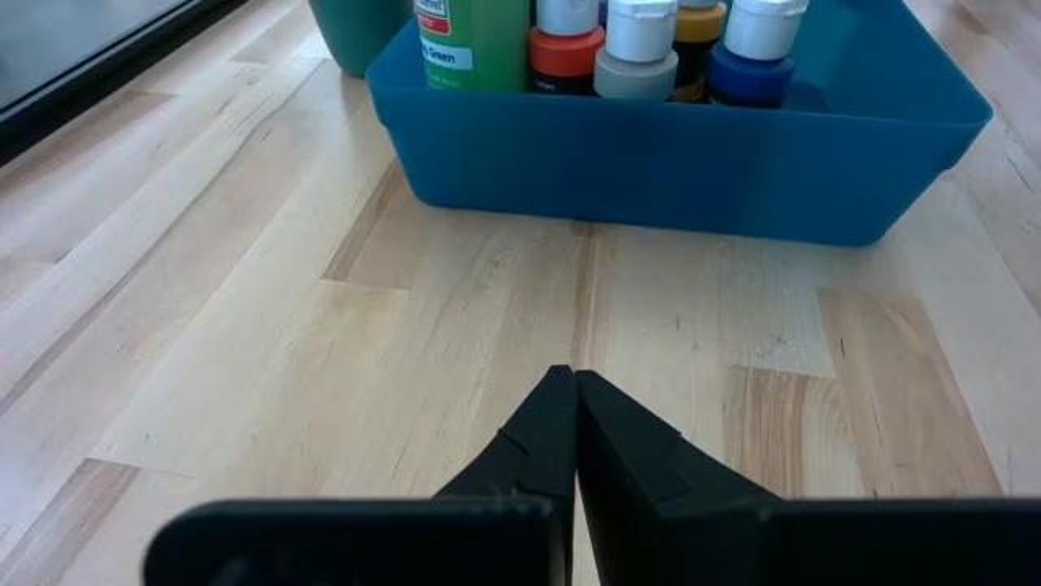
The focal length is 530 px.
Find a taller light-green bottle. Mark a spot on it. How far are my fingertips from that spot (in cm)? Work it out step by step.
Where the fingertips would meet: pixel (574, 389), depth ≈ 11.0 cm
Taller light-green bottle: pixel (472, 30), depth ≈ 20.8 cm
Forward = object depth - fingertip depth = 20.8 - 11.0 = 9.8 cm
Right of the fingertips ≈ -3.1 cm
Down from the fingertips ≈ -12.5 cm
Total distance = √(forward² + right² + down²) = √(9.8² + (-3.1)² + (-12.5)²) = 16.2 cm
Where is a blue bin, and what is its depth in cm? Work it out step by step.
Pixel: (807, 171)
Opposite edges: (383, 122), (986, 122)
Size in pixels = 986 - 383 = 603 px
Actual size ≈ 23.7 cm
Distance from the camera = focal length · actual size / size in pixels = 530 · 23.7 / 603 = 20.8 cm
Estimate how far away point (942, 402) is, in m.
0.192
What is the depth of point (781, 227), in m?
0.244
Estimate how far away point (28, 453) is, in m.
0.188
